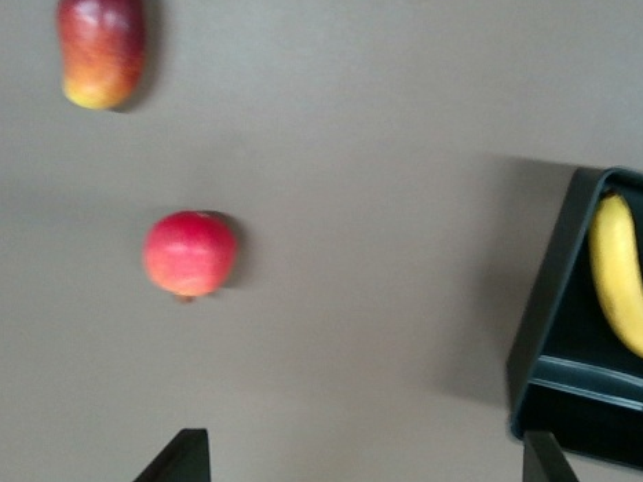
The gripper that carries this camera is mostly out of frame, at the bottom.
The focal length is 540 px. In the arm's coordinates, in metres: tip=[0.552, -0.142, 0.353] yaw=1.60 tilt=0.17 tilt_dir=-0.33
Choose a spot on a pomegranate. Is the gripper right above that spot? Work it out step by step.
Pomegranate: pixel (190, 254)
Where the gripper would land: (410, 231)
Gap right in the image ~ -0.189 m
Gap up in the image ~ -0.004 m
Image right, in the arm's axes = (cos(yaw), sin(yaw)) = (cos(1.60), sin(1.60)) = (-0.029, 1.000)
Image up, in the arm's axes = (-sin(yaw), cos(yaw)) = (-1.000, -0.029)
Move = gap right * image right + gap up * image up = -0.189 * (-0.029, 1.000) + (-0.004) * (-1.000, -0.029) = (0.009, -0.189) m
Target = tip + move = (0.552, -0.142) + (0.009, -0.189) = (0.561, -0.331) m
Length of the move = sqrt(0.009**2 + (-0.189)**2) = 0.189 m
Lined up (within 0.02 m)? 0.189 >= 0.02, so no
